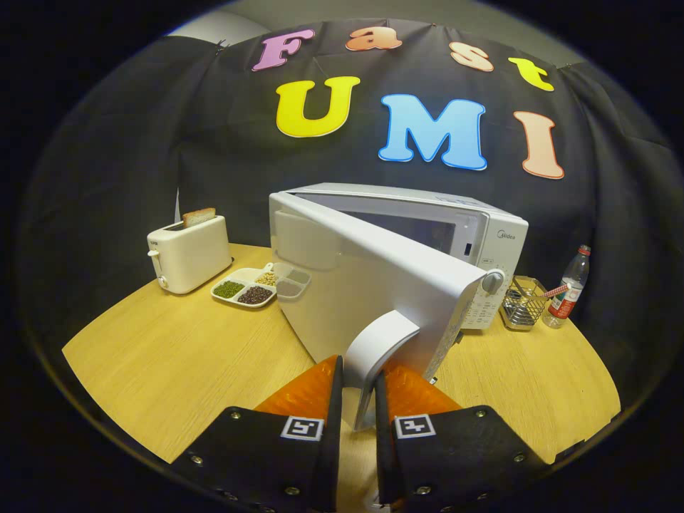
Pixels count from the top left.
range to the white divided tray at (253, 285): 52.4 cm
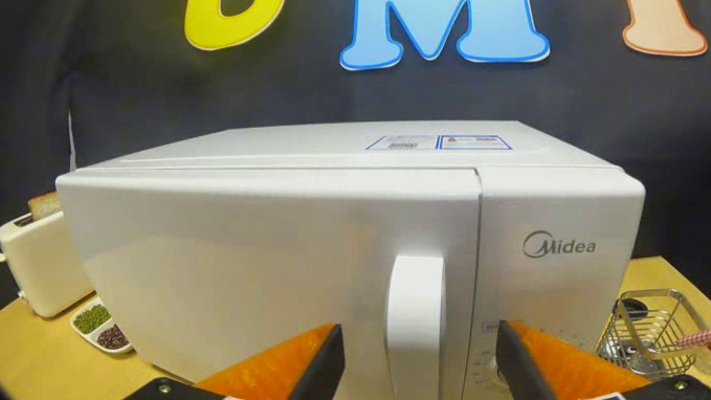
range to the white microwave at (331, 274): 14.1 cm
